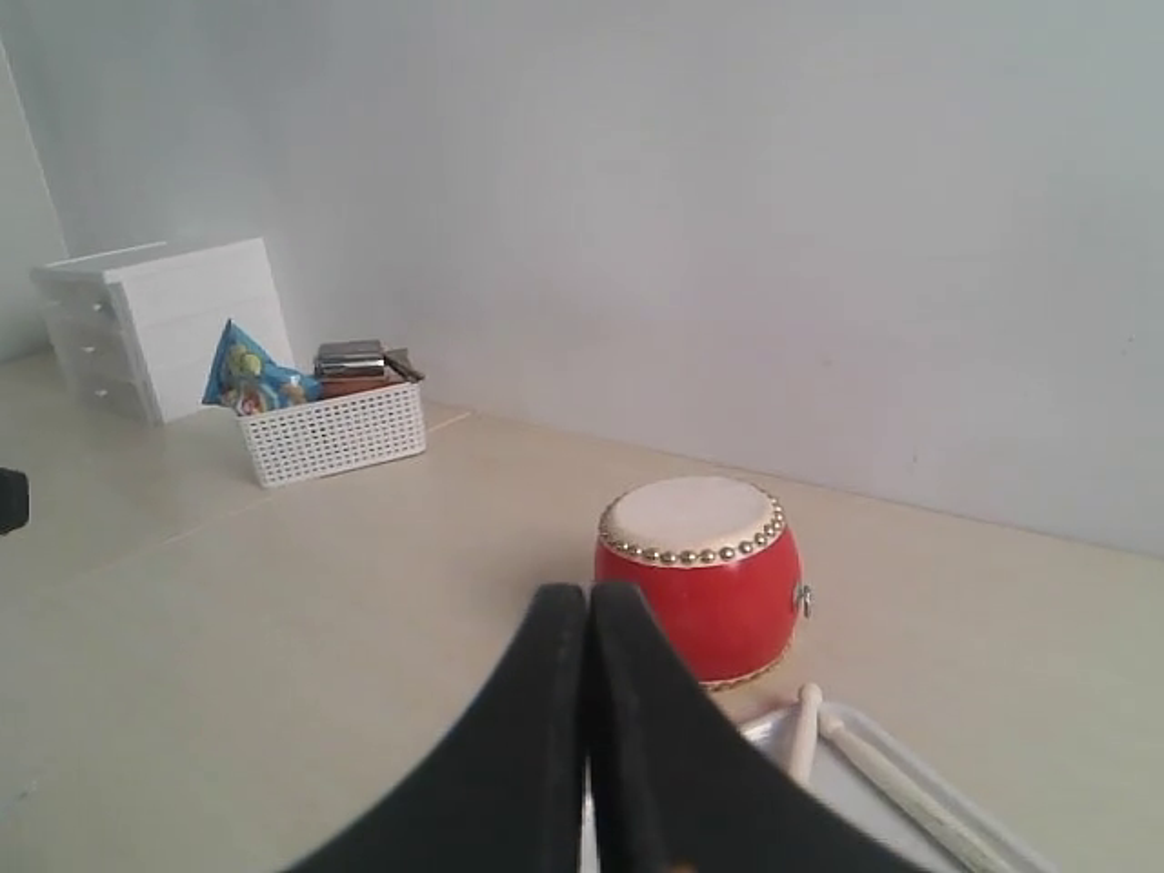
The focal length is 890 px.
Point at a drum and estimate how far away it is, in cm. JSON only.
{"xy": [704, 544], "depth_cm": 55.7}
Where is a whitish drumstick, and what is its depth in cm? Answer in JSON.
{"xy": [932, 817], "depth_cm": 45.3}
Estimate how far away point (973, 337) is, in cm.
70.4
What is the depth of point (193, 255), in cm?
141.5
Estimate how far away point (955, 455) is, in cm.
74.9
